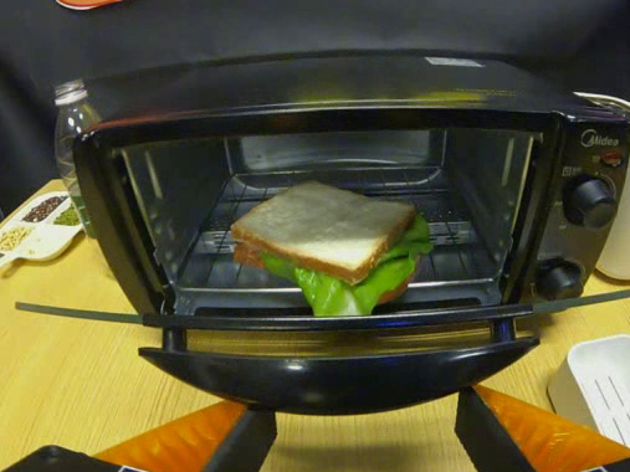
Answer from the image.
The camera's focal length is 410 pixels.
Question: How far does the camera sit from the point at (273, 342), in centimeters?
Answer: 28.4 cm.

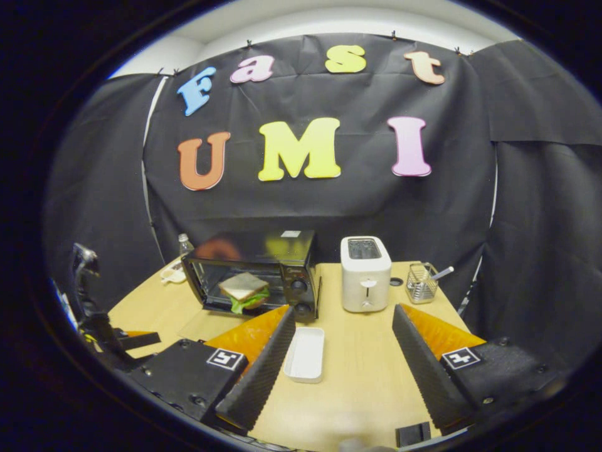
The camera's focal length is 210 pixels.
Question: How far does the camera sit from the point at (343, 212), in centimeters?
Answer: 77.8 cm.

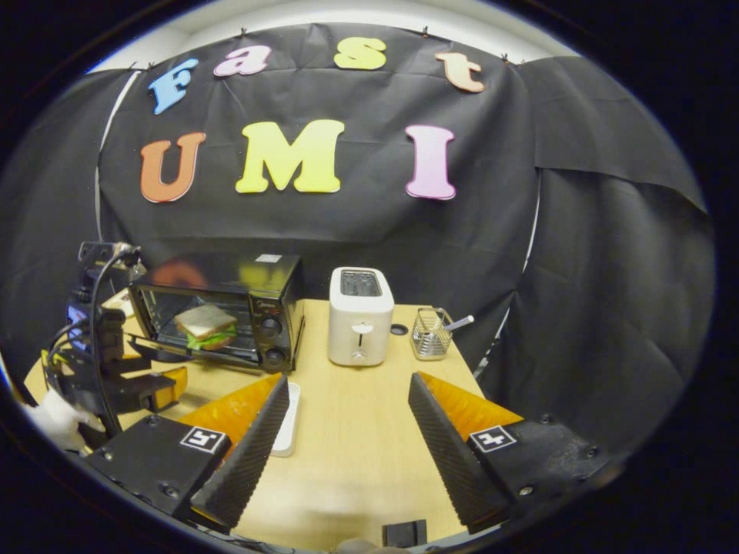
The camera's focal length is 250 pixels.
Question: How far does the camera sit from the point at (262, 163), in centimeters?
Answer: 67.4 cm.

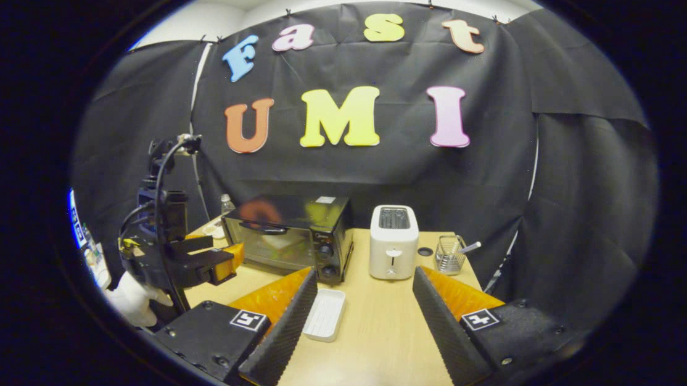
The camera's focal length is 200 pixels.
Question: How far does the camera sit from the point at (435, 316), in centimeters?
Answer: 7.8 cm.

